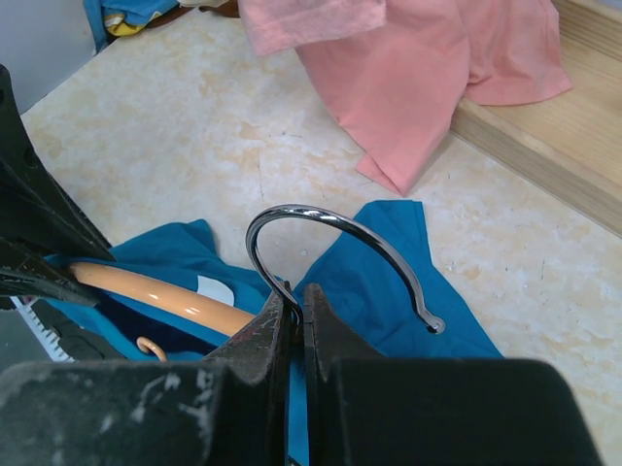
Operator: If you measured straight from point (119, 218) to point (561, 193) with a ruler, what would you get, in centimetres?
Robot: 56.4 cm.
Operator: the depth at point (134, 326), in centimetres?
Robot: 21.0 cm.
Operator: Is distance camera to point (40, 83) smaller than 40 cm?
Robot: No.
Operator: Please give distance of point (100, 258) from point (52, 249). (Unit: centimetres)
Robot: 2.3 cm.
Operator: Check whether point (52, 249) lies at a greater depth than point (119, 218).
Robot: No.
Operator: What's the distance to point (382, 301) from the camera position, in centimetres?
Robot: 42.0 cm.
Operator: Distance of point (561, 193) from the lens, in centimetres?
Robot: 44.3 cm.
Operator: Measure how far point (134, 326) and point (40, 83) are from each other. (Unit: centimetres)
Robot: 63.3 cm.
